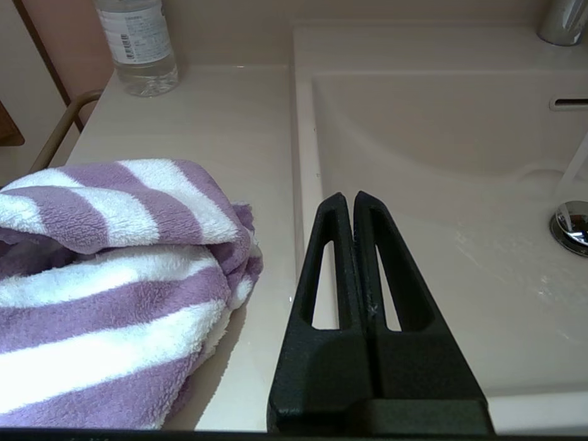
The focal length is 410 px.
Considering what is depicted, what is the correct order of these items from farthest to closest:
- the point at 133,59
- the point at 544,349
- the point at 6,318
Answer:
the point at 133,59 → the point at 544,349 → the point at 6,318

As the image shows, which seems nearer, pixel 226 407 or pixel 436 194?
pixel 226 407

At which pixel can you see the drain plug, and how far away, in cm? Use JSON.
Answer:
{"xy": [587, 227], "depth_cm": 41.4}

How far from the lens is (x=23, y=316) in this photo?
0.199 meters

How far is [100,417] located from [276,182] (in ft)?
0.793

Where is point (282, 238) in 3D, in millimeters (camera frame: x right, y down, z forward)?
(-10, 15, 335)

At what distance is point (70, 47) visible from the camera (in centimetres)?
50.9

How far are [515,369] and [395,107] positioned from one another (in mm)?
272

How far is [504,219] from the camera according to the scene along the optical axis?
433 mm

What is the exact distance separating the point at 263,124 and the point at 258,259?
186 mm

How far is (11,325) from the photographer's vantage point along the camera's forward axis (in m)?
0.194

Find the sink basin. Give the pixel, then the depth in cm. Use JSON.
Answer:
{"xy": [477, 150], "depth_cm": 45.7}

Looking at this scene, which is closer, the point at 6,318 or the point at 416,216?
the point at 6,318

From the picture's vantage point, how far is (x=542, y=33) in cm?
45.7

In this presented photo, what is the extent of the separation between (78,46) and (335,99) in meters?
0.326

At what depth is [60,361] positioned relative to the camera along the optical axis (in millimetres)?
189

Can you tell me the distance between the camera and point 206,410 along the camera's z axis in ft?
0.801

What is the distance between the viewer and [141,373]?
0.196 metres

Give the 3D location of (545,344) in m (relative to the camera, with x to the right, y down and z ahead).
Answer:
(0.208, 0.103, 0.328)
